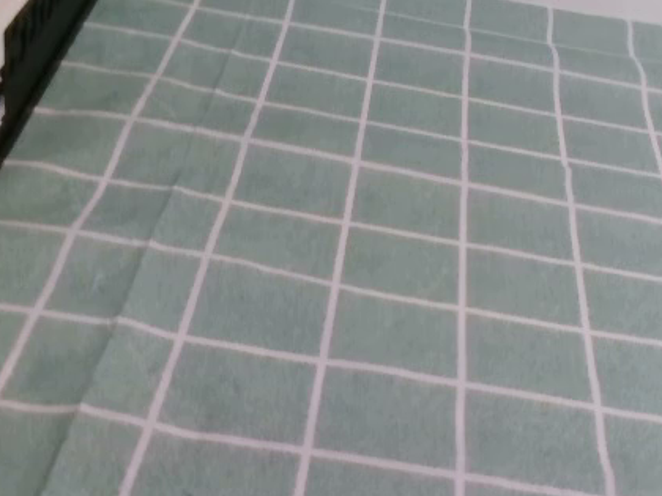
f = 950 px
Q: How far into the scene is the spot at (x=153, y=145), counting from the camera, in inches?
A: Approximately 13.4 in.
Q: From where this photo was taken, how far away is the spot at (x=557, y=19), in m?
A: Estimated at 0.464 m.
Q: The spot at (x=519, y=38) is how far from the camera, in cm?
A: The spot at (x=519, y=38) sits about 44.3 cm away.
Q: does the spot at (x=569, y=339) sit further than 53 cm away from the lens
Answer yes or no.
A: no
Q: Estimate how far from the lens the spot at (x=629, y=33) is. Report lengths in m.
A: It's roughly 0.465 m from the lens.
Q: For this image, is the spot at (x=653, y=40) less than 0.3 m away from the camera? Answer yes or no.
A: no
